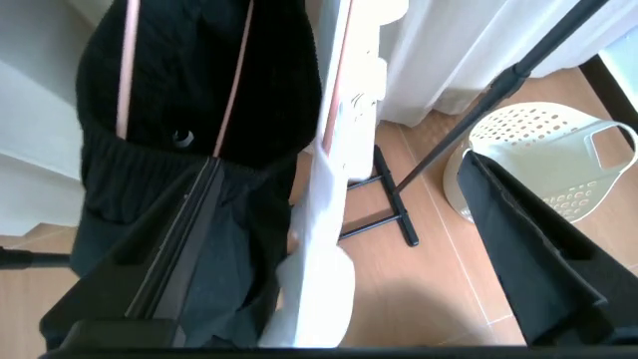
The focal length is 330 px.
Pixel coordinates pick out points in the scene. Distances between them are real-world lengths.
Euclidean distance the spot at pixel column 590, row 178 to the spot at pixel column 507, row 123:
29 centimeters
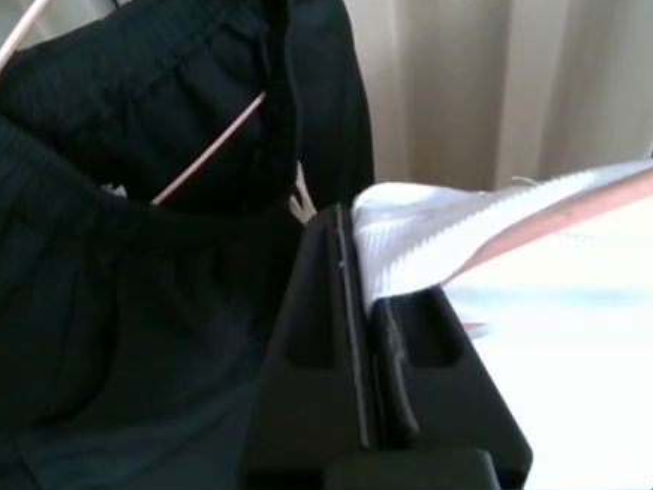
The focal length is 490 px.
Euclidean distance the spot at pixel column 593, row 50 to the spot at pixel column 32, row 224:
61 centimeters
